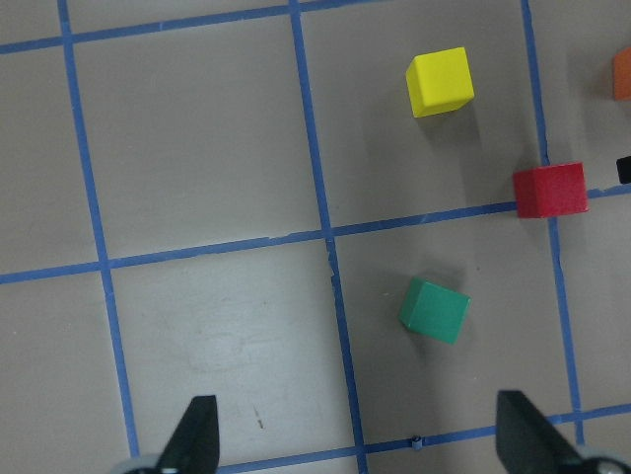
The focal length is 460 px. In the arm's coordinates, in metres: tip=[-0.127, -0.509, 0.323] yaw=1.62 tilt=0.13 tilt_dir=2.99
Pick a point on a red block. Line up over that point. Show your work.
Red block: at (548, 192)
Where the gripper would land: (325, 295)
Gap right in the picture ~ 0.217 m
Gap up in the picture ~ 0.101 m
Picture right, in the arm's axes = (cos(yaw), sin(yaw)) = (cos(1.62), sin(1.62)) = (-0.049, 0.999)
Picture up, in the arm's axes = (-sin(yaw), cos(yaw)) = (-0.999, -0.049)
Move = gap right * picture right + gap up * picture up = 0.217 * (-0.049, 0.999) + 0.101 * (-0.999, -0.049) = (-0.112, 0.212) m
Goal = tip + move = (-0.127, -0.509) + (-0.112, 0.212) = (-0.239, -0.297) m
Distance to move = sqrt((-0.112)**2 + 0.212**2) = 0.240 m
Already lined up (within 0.02 m)? 0.240 >= 0.02, so no
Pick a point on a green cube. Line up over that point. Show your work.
Green cube: at (435, 310)
Where the gripper would land: (325, 295)
Gap right in the picture ~ 0.105 m
Gap up in the picture ~ -0.010 m
Picture right, in the arm's axes = (cos(yaw), sin(yaw)) = (cos(1.62), sin(1.62)) = (-0.049, 0.999)
Picture up, in the arm's axes = (-sin(yaw), cos(yaw)) = (-0.999, -0.049)
Move = gap right * picture right + gap up * picture up = 0.105 * (-0.049, 0.999) + (-0.010) * (-0.999, -0.049) = (0.005, 0.105) m
Goal = tip + move = (-0.127, -0.509) + (0.005, 0.105) = (-0.122, -0.404) m
Distance to move = sqrt(0.005**2 + 0.105**2) = 0.105 m
Already lined up (within 0.02 m)? 0.105 >= 0.02, so no
